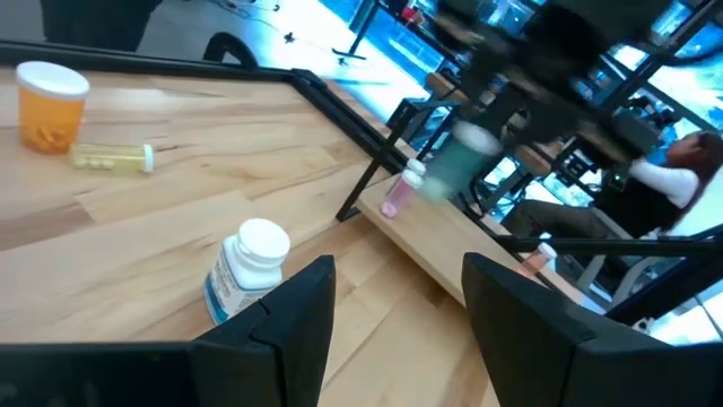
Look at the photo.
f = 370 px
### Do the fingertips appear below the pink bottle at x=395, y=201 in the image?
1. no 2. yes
2.

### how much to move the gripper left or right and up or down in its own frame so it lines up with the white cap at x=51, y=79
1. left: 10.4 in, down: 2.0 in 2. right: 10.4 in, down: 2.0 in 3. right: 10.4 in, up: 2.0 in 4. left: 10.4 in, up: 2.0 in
4.

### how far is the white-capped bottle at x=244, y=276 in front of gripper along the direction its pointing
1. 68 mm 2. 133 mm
2.

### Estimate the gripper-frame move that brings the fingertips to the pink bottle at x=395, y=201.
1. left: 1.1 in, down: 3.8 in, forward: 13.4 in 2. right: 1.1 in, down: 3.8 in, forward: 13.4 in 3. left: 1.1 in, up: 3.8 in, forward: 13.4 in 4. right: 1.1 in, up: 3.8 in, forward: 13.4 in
2.

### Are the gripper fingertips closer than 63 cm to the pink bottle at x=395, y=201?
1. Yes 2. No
1.

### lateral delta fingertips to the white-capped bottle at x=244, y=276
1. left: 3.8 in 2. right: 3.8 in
1.

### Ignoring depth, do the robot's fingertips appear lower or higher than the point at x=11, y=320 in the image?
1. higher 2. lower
1.

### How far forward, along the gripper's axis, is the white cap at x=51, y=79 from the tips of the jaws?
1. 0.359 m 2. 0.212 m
2.

